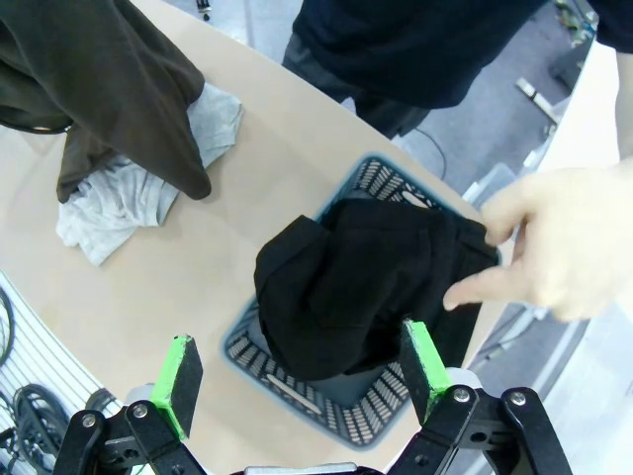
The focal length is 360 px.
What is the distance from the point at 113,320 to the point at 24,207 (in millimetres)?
285

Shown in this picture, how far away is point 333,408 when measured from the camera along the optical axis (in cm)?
47.4

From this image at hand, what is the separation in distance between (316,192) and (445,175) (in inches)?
43.96

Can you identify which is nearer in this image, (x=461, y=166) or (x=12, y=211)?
(x=12, y=211)

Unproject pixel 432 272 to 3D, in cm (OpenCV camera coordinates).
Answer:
(11.9, 2.6, 35.3)

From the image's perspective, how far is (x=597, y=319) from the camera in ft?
4.472

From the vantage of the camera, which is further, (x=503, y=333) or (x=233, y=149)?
(x=503, y=333)

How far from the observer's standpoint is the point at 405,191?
1.468 feet

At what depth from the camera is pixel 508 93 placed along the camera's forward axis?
153.5 cm

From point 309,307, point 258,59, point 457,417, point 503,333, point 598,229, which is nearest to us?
point 457,417

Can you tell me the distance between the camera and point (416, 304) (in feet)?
1.187

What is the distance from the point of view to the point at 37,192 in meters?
0.505

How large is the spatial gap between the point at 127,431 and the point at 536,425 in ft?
0.374

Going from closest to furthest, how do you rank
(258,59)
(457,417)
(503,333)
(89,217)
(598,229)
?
(457,417) → (598,229) → (89,217) → (258,59) → (503,333)

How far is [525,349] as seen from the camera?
1.436m

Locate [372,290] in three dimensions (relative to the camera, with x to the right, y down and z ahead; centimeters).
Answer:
(5.4, 4.2, 33.9)

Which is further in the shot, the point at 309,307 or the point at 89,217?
the point at 89,217

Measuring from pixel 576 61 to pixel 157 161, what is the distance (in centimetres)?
223.7

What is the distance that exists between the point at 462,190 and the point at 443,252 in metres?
1.243

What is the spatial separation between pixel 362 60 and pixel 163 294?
0.509 meters

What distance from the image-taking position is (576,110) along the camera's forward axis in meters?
0.591

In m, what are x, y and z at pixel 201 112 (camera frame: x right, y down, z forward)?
(-0.175, -0.206, 0.508)

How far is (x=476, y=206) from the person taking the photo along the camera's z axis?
1.337 m
